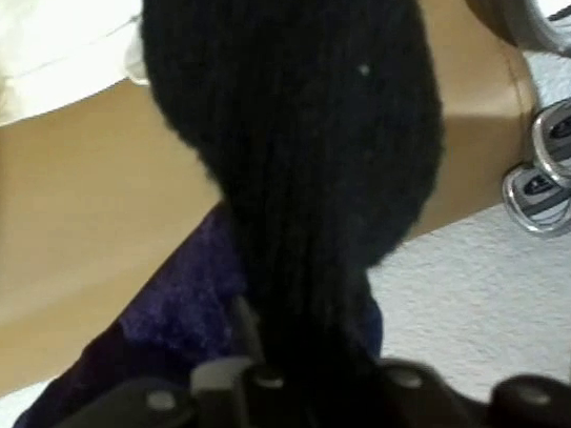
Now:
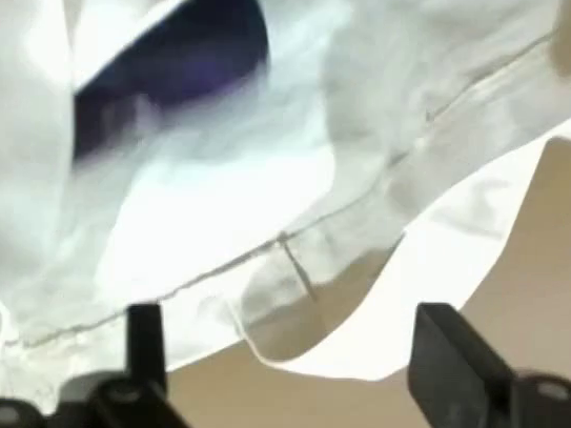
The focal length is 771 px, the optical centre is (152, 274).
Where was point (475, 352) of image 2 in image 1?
on the gripper
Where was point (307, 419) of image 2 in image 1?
[182, 160]
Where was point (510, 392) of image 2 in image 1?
on the gripper
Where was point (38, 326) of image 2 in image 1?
out of view
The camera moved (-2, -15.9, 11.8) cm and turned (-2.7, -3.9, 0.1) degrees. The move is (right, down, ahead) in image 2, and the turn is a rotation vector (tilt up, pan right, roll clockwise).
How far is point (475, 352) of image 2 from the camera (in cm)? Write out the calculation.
In image 1: it moves with the camera, so can't triangulate
Estimated depth ~ 14.2 cm
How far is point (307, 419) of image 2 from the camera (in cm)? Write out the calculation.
In image 1: (182, 160)
Lens distortion: small
With the camera's turn undone = (182, 160) rotated by (2.7, 3.9, -0.1) degrees = (235, 122)
Shift in y = 122 - 419 = -297 px
Pixels from centre = 122 - 274 = -152 px
Depth = (focal length * move down - pixels from centre * move ahead) / shift = (771 * (-15.9) - (-152) * 11.8) / (-297) = (-12258.9 - (-1793.6)) / (-297) = -10465.3 / (-297) = 35.2 cm
